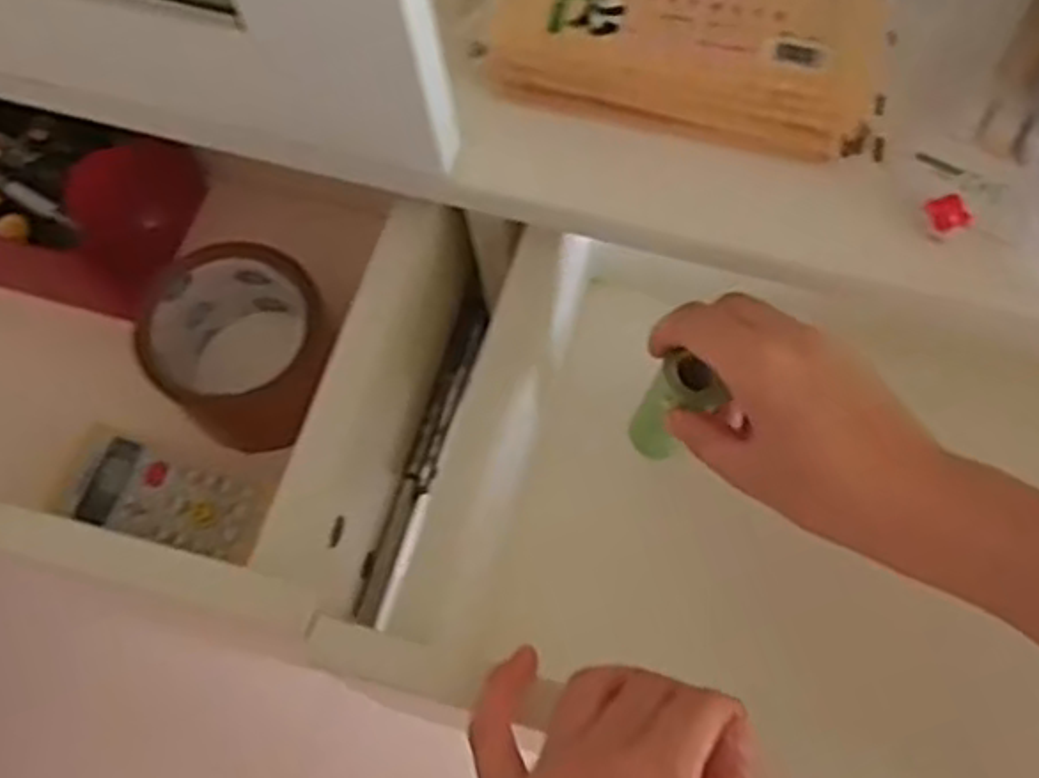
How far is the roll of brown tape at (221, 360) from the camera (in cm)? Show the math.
Edge pixels: (240, 242), (240, 452)
Actual span parallel to the image plane ≈ 11.0 cm
Span in pixels = 452 − 242 = 210 px
Focal length ≈ 1050 px
Distance from the camera = focal length × actual span ÷ span in pixels = 1050 × 11.0 ÷ 210 = 55.0 cm
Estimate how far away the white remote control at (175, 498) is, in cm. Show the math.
Edge pixels: (78, 473), (258, 527)
Actual span parallel to the image plane ≈ 9.2 cm
Span in pixels = √((258 − 78)² + (527 − 473)²) = 188 px
Distance from the camera = focal length × actual span ÷ span in pixels = 1050 × 9.2 ÷ 188 = 51.4 cm
